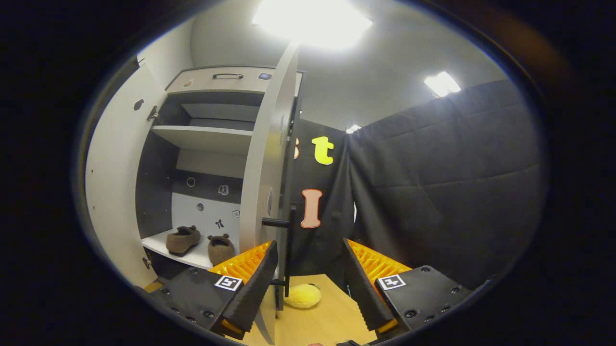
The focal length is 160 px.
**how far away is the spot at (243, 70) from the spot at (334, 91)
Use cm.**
Estimated: 97 centimetres.

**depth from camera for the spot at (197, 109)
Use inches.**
Looks like 19 inches.

